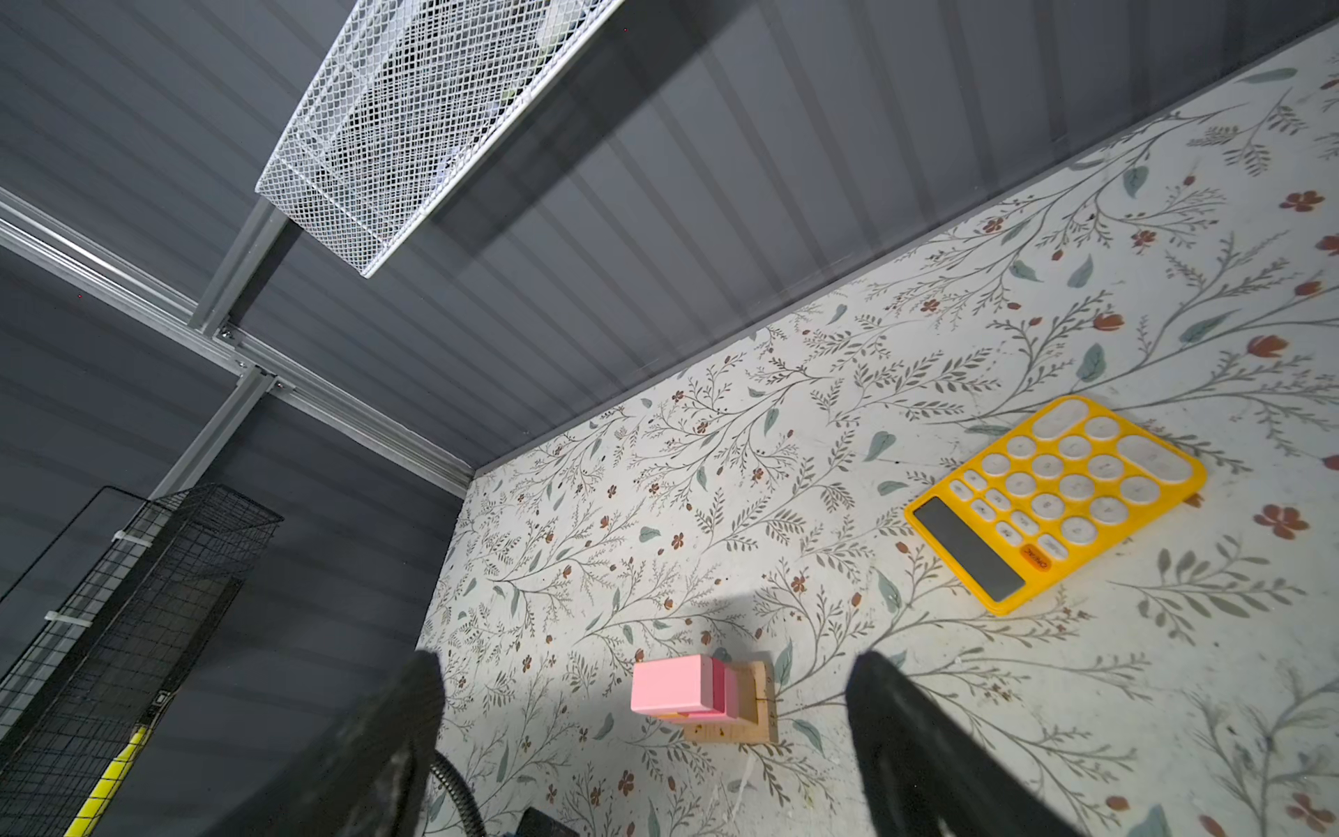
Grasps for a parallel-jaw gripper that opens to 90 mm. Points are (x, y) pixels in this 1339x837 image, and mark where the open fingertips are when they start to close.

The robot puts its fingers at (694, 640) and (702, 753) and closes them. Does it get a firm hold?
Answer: Yes

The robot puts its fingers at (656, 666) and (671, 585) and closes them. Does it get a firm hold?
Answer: No

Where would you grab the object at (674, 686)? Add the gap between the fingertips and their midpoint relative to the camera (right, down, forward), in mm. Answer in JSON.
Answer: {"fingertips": [[688, 644], [691, 750]], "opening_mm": 64, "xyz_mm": [32, 194, 340]}

